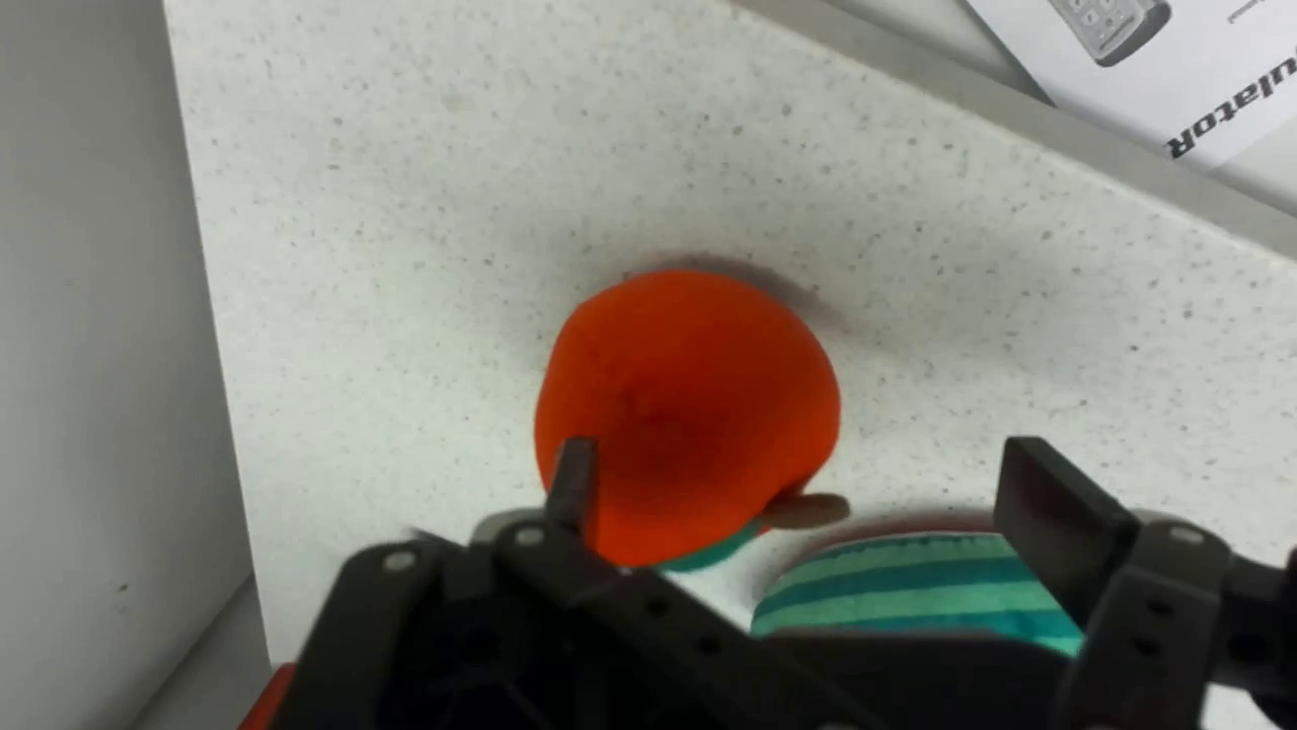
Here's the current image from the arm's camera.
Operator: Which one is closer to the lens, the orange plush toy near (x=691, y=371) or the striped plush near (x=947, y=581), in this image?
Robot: orange plush toy
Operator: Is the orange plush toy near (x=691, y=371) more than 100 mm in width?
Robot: Nope.
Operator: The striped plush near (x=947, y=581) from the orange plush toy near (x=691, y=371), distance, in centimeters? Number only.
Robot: 11.0
